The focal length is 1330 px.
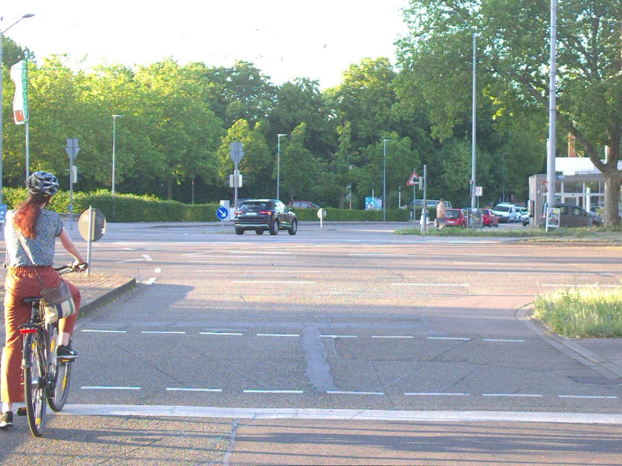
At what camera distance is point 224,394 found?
11.4 m

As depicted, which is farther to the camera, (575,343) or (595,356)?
(575,343)

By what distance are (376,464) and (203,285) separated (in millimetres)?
16052

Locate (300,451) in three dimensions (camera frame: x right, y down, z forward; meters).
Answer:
(-0.07, 1.41, 8.63)

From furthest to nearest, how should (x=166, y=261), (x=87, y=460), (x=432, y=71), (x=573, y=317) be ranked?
1. (x=432, y=71)
2. (x=166, y=261)
3. (x=573, y=317)
4. (x=87, y=460)

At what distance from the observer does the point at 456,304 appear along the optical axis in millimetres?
21428

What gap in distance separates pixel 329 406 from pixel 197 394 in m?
1.25

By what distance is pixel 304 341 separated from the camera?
1537cm

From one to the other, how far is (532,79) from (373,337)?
55292mm

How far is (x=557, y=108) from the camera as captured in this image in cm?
7092

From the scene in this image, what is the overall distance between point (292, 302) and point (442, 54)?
46770mm

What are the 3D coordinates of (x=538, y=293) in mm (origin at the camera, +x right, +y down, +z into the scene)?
(4085, 1088, 23897)

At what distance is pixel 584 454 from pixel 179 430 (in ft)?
9.20

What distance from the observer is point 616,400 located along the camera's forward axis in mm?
11425

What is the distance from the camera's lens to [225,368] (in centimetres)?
1297

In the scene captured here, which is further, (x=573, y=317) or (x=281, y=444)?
(x=573, y=317)

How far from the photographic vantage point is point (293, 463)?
8340 mm

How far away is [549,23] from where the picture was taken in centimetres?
6488

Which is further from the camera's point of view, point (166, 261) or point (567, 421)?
point (166, 261)

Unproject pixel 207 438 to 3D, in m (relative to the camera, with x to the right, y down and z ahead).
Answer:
(-0.70, 1.38, 9.03)

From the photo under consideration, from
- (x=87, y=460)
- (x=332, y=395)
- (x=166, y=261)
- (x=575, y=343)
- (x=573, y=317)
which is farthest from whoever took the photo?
(x=166, y=261)

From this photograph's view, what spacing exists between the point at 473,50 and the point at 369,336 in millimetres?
51708

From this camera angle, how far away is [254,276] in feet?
86.6
